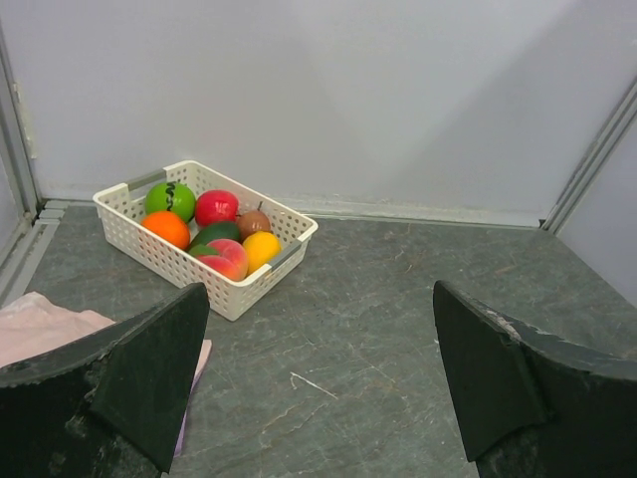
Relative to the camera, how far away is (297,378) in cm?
50.1

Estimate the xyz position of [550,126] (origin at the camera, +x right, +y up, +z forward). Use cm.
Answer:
(51.4, 25.3, 87.4)

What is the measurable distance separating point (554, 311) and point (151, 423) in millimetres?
806

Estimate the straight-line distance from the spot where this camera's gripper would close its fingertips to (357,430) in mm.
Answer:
380

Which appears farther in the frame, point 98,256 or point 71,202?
point 71,202

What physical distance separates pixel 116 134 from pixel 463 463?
73.4 centimetres

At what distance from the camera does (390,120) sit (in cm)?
77.9

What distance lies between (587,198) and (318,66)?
75.1cm

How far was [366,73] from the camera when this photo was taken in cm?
71.1

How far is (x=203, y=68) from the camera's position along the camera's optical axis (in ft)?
2.121

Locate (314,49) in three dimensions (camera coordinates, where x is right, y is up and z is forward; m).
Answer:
(-0.018, 0.325, 0.665)

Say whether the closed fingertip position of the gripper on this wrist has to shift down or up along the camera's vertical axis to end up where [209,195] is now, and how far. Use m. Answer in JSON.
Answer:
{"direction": "up", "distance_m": 0.092}

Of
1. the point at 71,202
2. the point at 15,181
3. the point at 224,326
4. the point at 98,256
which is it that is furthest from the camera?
the point at 71,202

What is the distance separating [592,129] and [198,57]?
0.882 meters

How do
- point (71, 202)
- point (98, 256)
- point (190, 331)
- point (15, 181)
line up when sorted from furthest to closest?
point (71, 202)
point (15, 181)
point (98, 256)
point (190, 331)

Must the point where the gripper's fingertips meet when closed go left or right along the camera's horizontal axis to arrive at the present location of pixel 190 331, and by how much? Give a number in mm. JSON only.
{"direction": "left", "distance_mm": 42}

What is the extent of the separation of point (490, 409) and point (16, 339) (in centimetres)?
51.7

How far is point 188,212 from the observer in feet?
2.147

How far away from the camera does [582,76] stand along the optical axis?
0.810 metres

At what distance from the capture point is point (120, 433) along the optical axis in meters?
0.084

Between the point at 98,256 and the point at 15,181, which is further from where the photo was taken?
the point at 15,181

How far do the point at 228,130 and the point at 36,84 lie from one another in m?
0.303

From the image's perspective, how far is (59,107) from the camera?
0.635 m

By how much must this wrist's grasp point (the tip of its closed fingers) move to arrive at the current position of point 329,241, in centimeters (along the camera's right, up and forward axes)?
(1.3, 1.3, 61.3)

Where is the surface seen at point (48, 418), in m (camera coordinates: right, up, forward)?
(-0.045, -0.029, 0.062)

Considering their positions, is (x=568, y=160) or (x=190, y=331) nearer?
(x=190, y=331)

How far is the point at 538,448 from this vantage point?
0.250 ft
